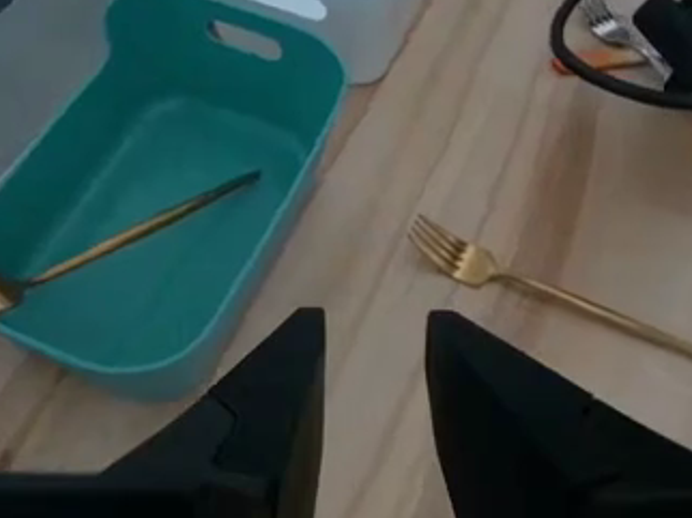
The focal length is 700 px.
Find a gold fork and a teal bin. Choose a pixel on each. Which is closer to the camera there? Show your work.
Gold fork: at (460, 256), depth ≈ 38.7 cm
Teal bin: at (194, 112), depth ≈ 43.3 cm
Compare the depths: 38.7 < 43.3
Closer: gold fork
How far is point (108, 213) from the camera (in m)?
0.393
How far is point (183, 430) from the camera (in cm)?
6.7
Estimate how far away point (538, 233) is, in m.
0.400
